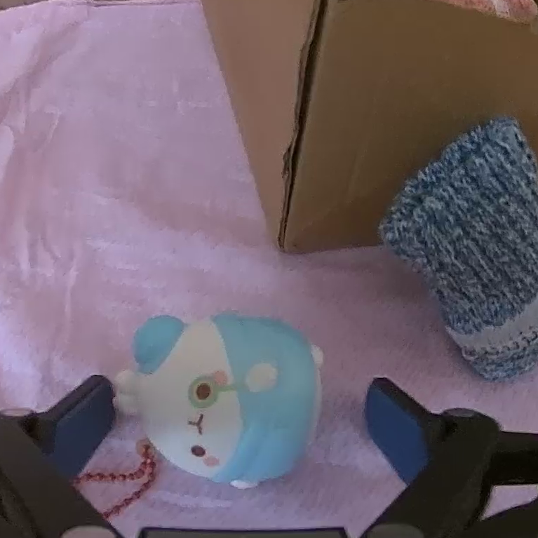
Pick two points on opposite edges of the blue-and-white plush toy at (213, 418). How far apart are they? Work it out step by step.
True span: about 4.2 cm
Edge pixels: (201, 477), (235, 314)
Span in the image = sqrt((235 - 201)^2 + (477 - 314)^2) = 167 px
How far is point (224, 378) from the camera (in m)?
0.12
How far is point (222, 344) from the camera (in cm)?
12.3
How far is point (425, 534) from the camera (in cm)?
6.0
